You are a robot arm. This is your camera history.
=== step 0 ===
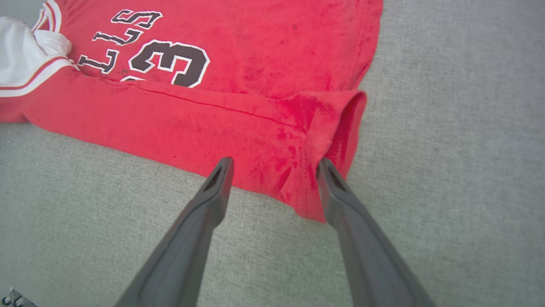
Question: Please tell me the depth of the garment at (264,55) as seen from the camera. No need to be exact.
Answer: 18 cm

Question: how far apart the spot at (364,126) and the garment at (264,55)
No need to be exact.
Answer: 10 cm

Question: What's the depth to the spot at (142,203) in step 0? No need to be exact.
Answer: 17 cm

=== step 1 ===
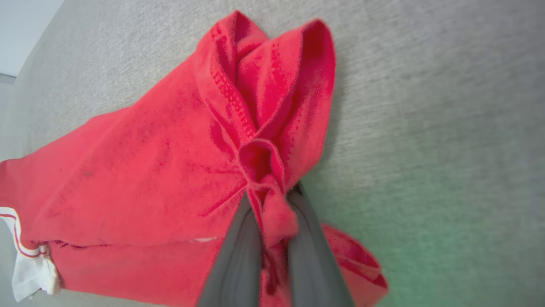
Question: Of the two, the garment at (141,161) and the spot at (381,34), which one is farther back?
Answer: the garment at (141,161)

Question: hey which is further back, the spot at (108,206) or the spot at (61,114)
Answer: the spot at (61,114)

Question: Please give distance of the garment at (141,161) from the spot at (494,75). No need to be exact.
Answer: 18 cm

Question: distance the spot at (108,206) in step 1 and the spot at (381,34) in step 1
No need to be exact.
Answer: 19 cm

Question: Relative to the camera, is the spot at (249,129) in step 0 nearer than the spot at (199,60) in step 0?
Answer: yes

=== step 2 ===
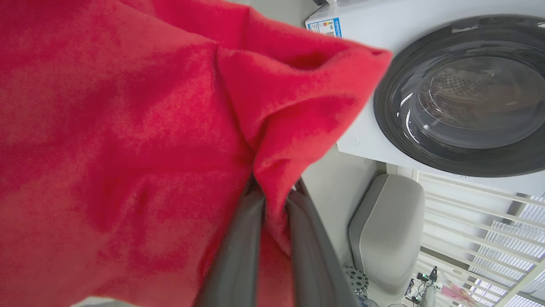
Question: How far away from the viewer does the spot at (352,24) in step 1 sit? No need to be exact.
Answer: 9 cm

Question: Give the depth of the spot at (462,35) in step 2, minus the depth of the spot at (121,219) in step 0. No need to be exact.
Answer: 25 cm

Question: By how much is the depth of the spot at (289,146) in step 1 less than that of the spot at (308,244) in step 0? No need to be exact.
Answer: 5 cm

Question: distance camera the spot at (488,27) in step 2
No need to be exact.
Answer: 40 cm

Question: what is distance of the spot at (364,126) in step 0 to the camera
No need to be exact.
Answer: 15 cm

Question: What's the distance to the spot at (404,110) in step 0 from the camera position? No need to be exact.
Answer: 15 cm

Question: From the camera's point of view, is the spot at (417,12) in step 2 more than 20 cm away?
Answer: yes

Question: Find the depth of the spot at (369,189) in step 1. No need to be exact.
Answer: 9 cm

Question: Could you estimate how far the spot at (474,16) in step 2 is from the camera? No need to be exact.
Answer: 40 cm

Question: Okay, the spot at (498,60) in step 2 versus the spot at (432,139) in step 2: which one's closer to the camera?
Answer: the spot at (498,60) in step 2

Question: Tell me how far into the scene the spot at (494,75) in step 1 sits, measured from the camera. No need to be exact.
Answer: 7 cm

